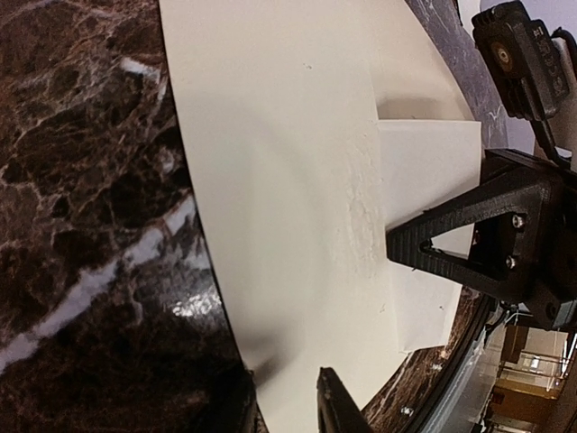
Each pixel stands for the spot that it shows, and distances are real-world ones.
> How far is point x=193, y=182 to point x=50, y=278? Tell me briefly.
Measured point to point, point x=193, y=182 and point x=50, y=278 are 0.044m apart.
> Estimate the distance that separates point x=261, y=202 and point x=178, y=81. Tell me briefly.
The estimated distance from point x=178, y=81 to point x=261, y=202 is 0.043m.
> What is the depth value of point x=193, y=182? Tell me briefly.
The camera sees point x=193, y=182 at a depth of 0.079m.
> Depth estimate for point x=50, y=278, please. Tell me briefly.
Measured from the camera, point x=50, y=278 is 0.056m away.
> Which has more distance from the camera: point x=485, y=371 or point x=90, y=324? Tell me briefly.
For point x=90, y=324 versus point x=485, y=371, the deeper object is point x=485, y=371.
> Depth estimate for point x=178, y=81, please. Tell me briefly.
Point x=178, y=81 has a depth from the camera of 0.074m.
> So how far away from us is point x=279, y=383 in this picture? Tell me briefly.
By my estimate, point x=279, y=383 is 0.103m from the camera.
